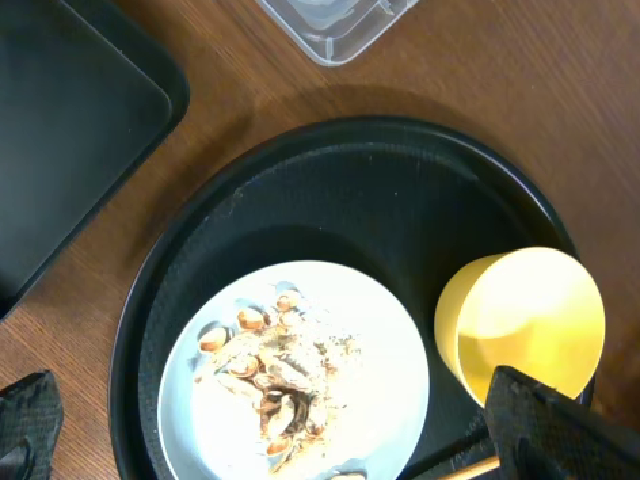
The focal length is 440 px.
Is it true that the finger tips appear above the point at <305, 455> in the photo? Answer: Yes.
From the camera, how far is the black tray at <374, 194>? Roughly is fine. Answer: About 317 mm.
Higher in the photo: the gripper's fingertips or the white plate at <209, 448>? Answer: The gripper's fingertips are higher in the photo.
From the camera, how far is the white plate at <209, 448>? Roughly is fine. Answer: About 297 mm.
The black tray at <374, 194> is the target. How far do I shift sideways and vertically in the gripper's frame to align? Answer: Go 70 mm right and 40 mm down.
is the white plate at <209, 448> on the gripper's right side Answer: No
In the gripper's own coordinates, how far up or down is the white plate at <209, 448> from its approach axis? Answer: The gripper should go 187 mm down.
